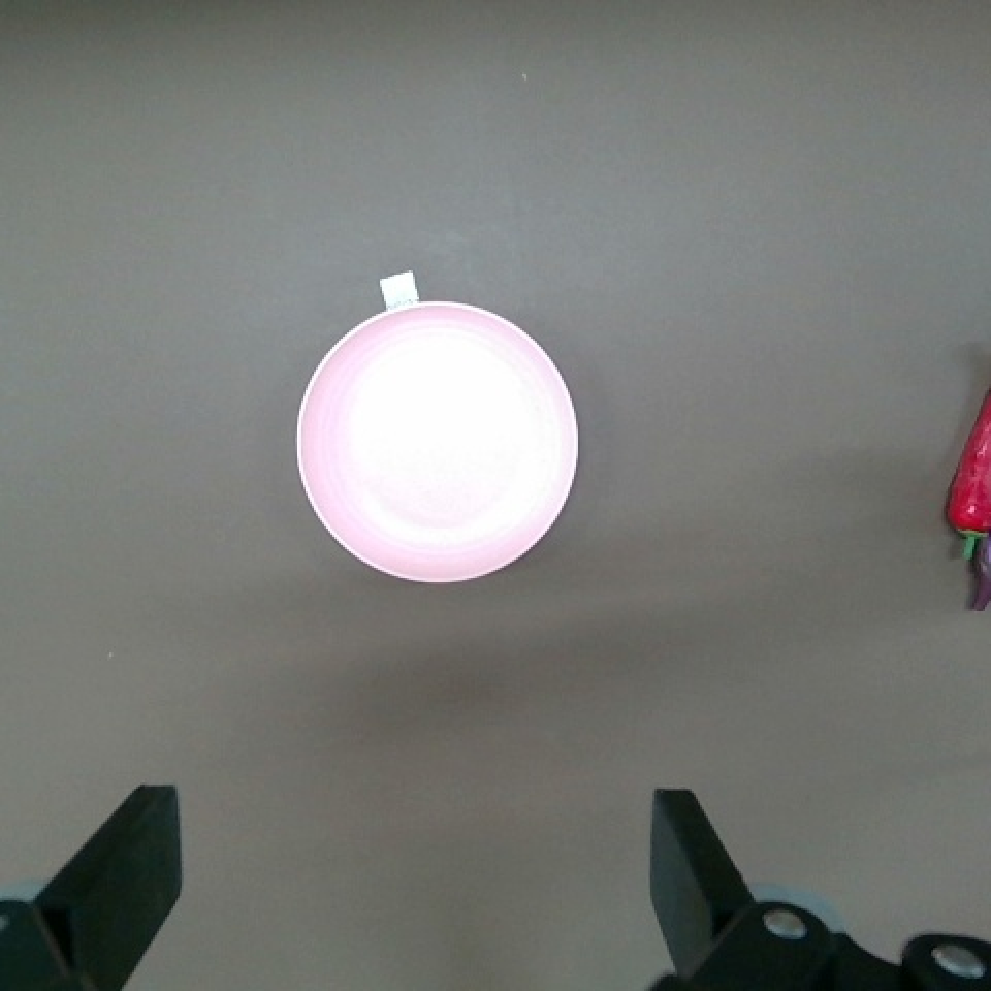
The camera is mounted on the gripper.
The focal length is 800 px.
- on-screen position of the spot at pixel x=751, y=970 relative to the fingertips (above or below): below
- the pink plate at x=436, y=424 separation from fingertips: 43.6 centimetres
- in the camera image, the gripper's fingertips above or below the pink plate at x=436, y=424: below
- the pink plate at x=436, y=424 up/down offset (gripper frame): up: 8.3 centimetres
